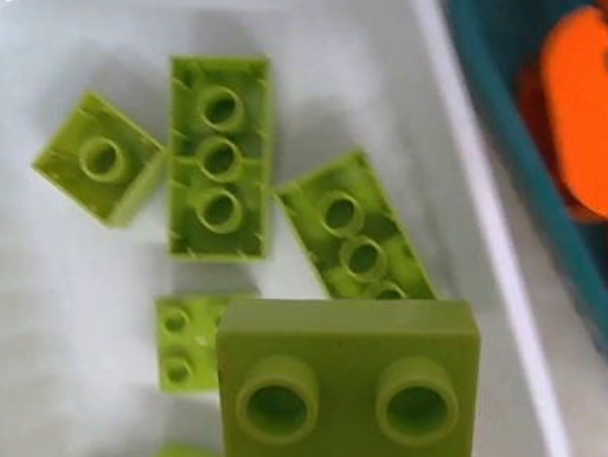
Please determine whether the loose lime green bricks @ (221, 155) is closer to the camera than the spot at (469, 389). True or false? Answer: False
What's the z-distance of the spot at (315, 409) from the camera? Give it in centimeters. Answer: Approximately 7.3 cm
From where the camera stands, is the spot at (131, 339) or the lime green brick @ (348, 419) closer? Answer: The lime green brick @ (348, 419)
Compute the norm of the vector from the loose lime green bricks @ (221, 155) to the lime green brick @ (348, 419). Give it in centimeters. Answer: Approximately 14.1 cm
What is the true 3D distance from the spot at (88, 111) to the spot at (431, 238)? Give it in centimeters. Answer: Approximately 11.8 cm
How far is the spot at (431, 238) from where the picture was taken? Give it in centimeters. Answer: Approximately 20.8 cm
